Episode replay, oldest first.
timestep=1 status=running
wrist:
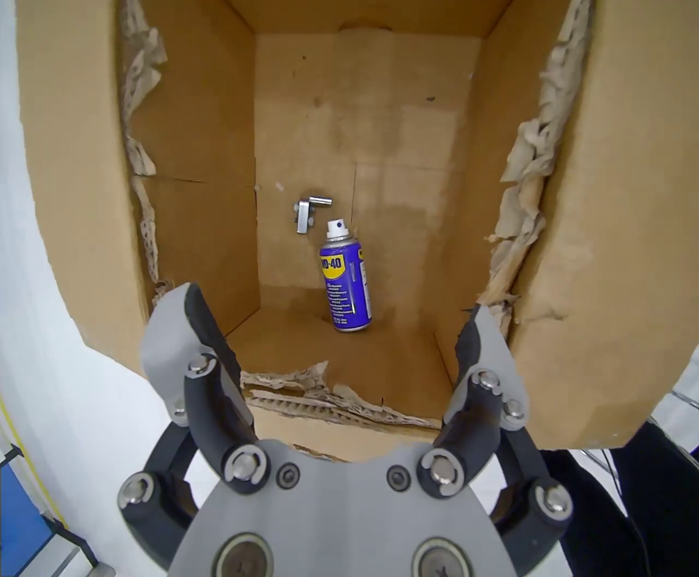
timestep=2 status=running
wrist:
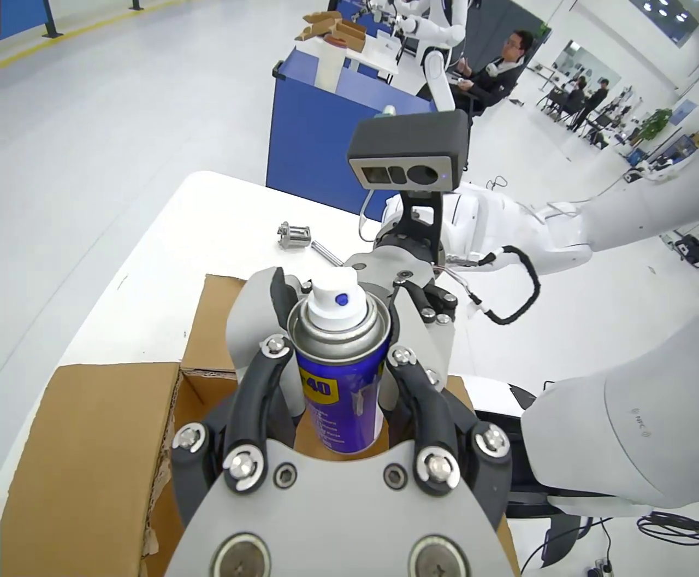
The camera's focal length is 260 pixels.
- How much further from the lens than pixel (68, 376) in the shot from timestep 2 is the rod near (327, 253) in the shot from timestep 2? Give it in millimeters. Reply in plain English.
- Relative to pixel (68, 376) in the shot from timestep 2, the rod near (327, 253) in the shot from timestep 2 is further back by 378 millimetres.
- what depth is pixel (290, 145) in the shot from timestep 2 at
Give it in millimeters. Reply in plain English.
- From where the picture was taken, pixel (290, 145) in the shot from timestep 2 is about 947 millimetres away.
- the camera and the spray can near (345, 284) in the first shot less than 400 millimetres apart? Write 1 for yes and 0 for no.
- 1
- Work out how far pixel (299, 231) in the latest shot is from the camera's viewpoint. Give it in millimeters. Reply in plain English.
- Pixel (299, 231) in the latest shot appears at a camera distance of 572 millimetres.
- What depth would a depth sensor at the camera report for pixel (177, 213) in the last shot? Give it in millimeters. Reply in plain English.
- Pixel (177, 213) in the last shot sits 545 millimetres from the camera.
